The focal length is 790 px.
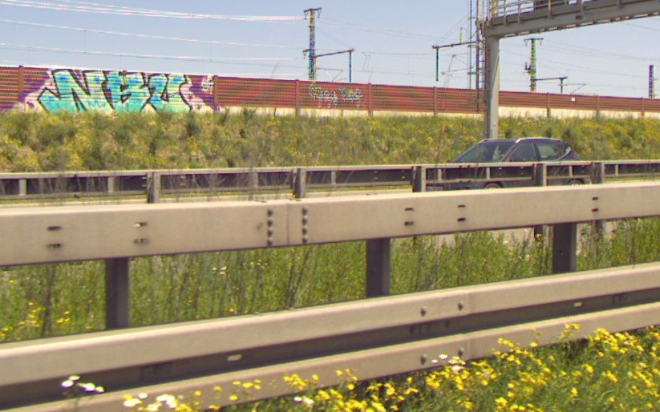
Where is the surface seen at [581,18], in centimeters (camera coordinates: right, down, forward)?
(967, -705, 3123)

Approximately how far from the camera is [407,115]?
45553mm

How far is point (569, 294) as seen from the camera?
13.8 feet

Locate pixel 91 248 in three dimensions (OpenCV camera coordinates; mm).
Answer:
(-869, 150, 2832)

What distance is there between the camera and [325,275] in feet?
17.1

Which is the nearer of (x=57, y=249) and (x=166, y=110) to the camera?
(x=57, y=249)

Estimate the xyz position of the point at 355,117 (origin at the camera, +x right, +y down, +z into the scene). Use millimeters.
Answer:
(1337, -4740, 43626)

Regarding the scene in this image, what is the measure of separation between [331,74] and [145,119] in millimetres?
12384

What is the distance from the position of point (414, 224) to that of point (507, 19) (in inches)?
1234

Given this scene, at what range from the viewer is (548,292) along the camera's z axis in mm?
4006

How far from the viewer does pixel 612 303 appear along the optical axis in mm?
4303

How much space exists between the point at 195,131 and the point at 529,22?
50.3 feet

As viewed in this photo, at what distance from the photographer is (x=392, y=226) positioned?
3.70 m

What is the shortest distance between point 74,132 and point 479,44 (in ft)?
57.9

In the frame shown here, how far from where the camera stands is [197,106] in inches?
1565

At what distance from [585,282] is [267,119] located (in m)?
36.3

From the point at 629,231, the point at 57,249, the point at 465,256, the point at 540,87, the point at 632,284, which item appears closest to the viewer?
the point at 57,249

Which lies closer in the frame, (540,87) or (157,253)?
(157,253)

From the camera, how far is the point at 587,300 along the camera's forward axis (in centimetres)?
425

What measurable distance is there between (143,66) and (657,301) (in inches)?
1418

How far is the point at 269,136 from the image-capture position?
37693mm

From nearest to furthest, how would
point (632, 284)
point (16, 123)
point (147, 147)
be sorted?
point (632, 284) → point (16, 123) → point (147, 147)

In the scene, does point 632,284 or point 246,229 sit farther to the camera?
point 632,284
